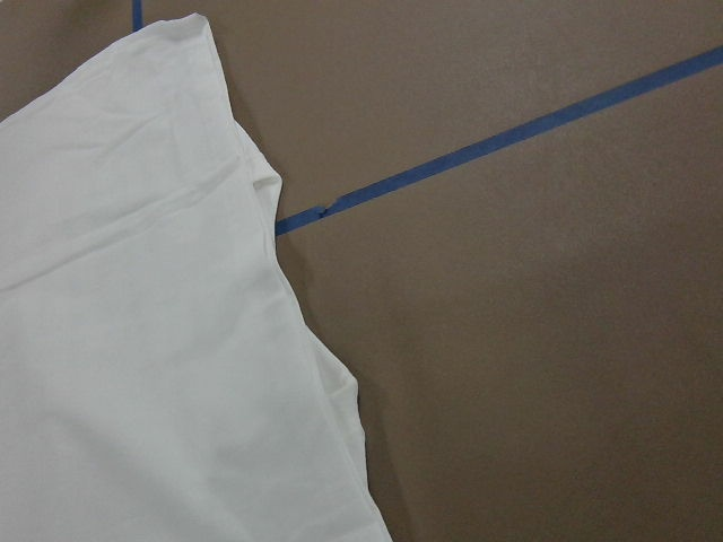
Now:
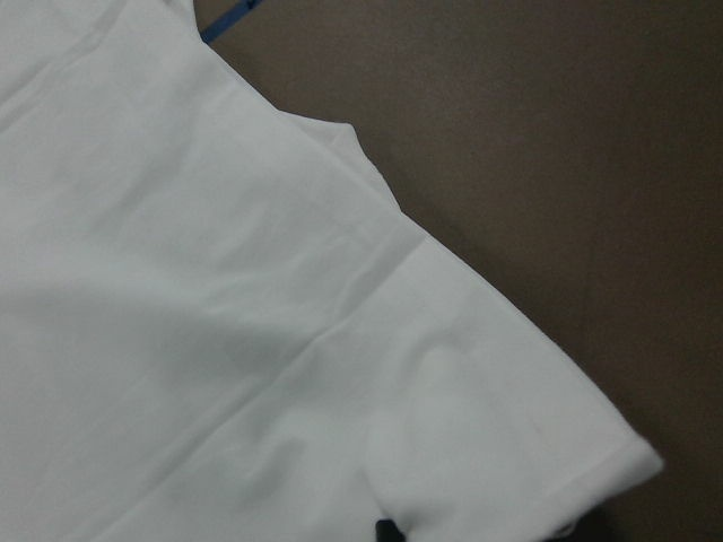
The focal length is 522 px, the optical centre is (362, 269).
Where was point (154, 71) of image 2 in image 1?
[228, 252]
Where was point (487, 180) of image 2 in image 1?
[445, 488]
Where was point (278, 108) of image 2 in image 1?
[308, 332]
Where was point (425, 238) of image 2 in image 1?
[374, 521]
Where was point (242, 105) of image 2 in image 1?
[281, 318]
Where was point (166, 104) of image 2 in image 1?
[227, 287]
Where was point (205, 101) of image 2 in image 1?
[255, 300]
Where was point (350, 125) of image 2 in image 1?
[356, 381]
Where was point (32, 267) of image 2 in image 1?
[86, 387]
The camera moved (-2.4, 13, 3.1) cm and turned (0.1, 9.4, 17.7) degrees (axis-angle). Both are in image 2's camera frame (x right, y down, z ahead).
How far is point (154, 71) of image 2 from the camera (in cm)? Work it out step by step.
Same point in image 1: (228, 252)
Lens distortion: small
Corrected for the turn = (228, 252) rotated by (-0.1, -9.4, -17.7) degrees = (135, 310)
Parallax in y = 310 - 71 = 239 px
Pixels from centre = 310 - 269 = 41 px
Depth = (focal length * move down - pixels from centre * move ahead) / parallax = (522 * 13 - 41 * 3.1) / 239 = (6786 - 127.1) / 239 = 6658.9 / 239 = 27.9 cm
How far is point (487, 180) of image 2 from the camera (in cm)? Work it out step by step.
Same point in image 1: (445, 488)
Lens distortion: small
Corrected for the turn = (445, 488) rotated by (-0.1, -9.4, -17.7) degrees = (421, 462)
Parallax in y = 462 - 180 = 282 px
Pixels from centre = 462 - 269 = 193 px
Depth = (focal length * move down - pixels from centre * move ahead) / parallax = (522 * 13 - 193 * 3.1) / 282 = (6786 - 598.3) / 282 = 6187.7 / 282 = 21.9 cm
